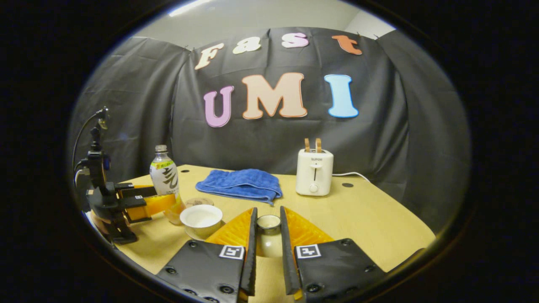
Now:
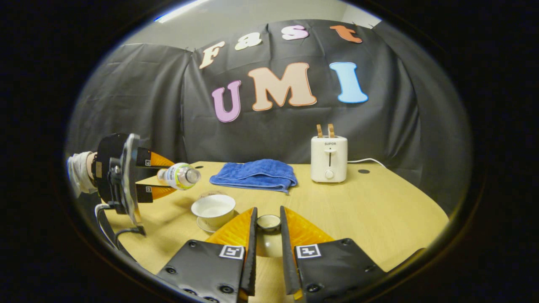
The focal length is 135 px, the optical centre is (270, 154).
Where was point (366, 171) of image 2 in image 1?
[350, 185]
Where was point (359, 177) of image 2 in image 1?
[342, 190]
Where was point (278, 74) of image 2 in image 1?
[272, 83]
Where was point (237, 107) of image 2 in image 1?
[227, 113]
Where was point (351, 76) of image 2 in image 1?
[345, 90]
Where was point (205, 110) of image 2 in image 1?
[195, 113]
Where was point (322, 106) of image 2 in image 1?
[312, 118]
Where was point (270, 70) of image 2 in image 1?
[264, 79]
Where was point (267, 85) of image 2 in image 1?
[260, 93]
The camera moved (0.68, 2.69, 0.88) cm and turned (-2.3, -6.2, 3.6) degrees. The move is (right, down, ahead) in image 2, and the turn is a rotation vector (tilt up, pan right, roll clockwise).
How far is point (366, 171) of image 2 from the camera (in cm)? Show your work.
Match in image 1: (350, 185)
Lens distortion: too large to triangulate
Depth ~ 44.7 cm
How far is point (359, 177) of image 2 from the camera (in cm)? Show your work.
Match in image 1: (342, 190)
Lens distortion: too large to triangulate
Depth ~ 41.2 cm
